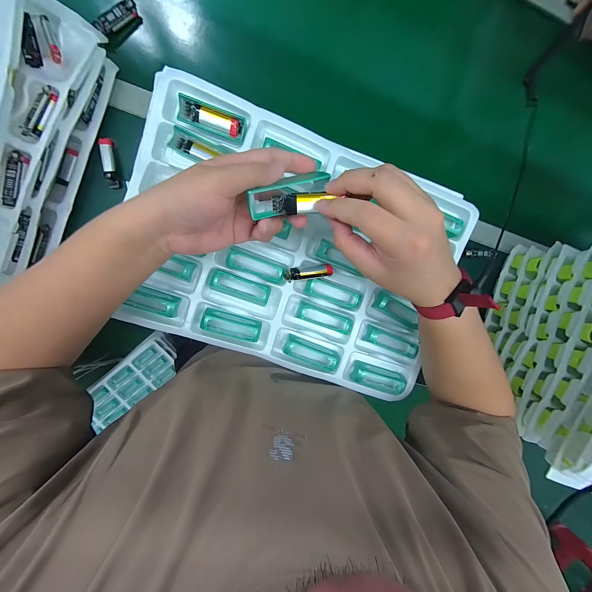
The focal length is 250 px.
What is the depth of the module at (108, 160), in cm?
37.7
